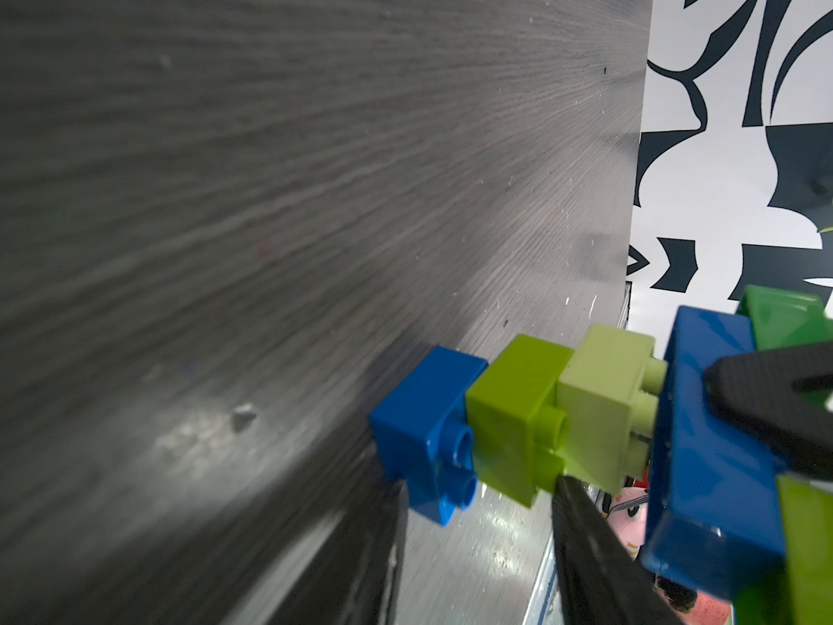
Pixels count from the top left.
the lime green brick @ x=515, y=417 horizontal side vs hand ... right
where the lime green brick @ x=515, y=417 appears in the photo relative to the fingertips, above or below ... above
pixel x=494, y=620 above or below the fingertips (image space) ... below
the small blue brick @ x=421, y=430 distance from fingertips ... 33 mm
